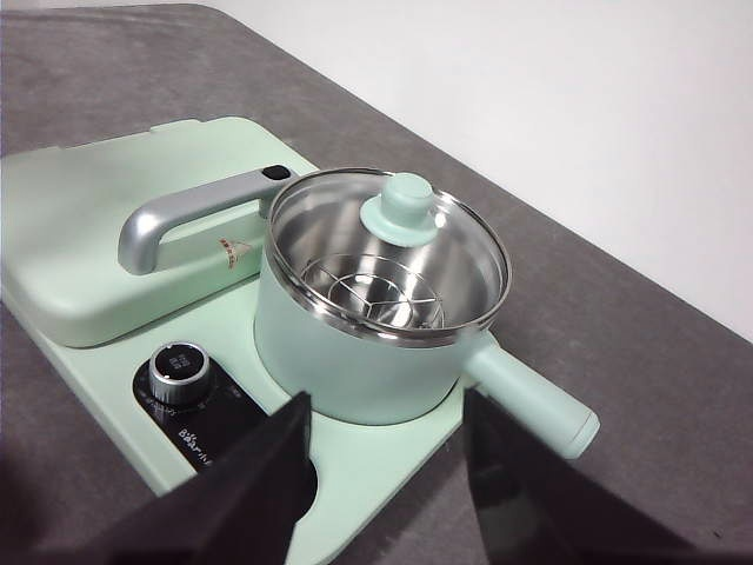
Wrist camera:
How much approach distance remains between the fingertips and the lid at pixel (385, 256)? Something like 0.266 m.
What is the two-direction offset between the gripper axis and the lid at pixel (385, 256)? It's 0.001 m to the left and 0.052 m down.
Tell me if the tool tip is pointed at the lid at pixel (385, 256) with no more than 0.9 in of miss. no
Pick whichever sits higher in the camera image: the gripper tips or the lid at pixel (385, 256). In the camera image, the lid at pixel (385, 256) appears higher than the gripper tips.
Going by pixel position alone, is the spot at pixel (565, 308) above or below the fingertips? In the picture, the spot at pixel (565, 308) is above the fingertips.
